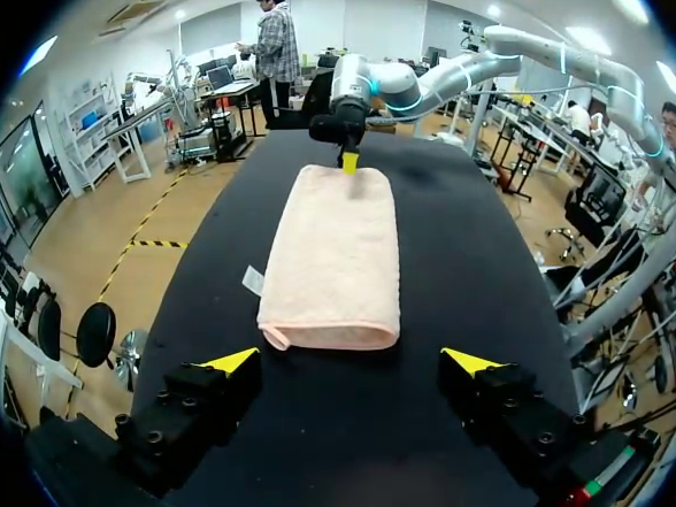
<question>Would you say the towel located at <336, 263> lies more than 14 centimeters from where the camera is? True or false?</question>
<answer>True</answer>
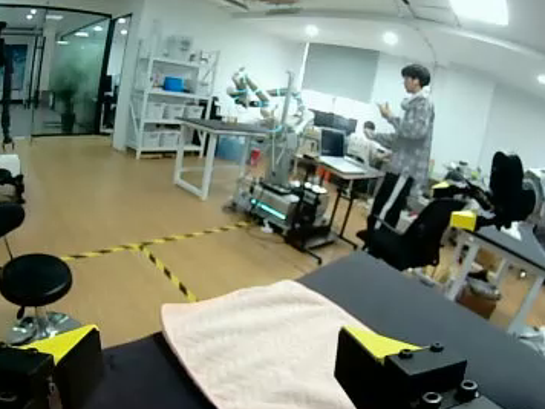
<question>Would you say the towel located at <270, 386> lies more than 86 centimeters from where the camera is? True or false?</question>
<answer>False</answer>
